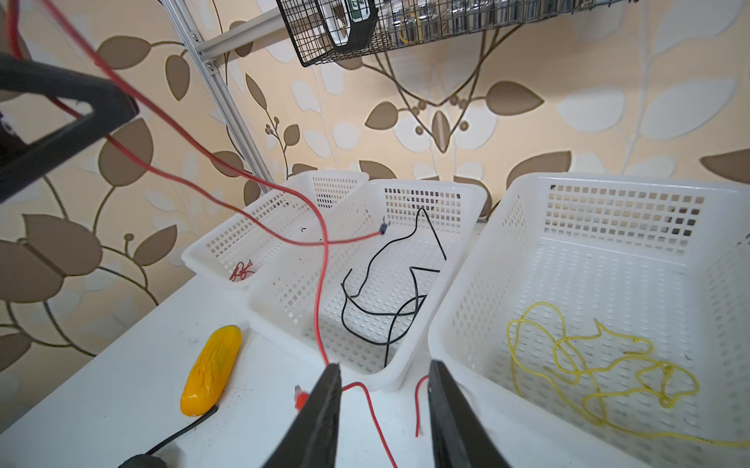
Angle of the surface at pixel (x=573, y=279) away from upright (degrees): 90
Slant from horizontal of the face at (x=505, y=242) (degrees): 76
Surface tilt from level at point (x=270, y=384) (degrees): 0
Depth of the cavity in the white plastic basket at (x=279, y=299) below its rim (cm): 9.9
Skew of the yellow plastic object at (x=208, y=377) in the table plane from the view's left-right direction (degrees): 88
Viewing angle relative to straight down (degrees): 56
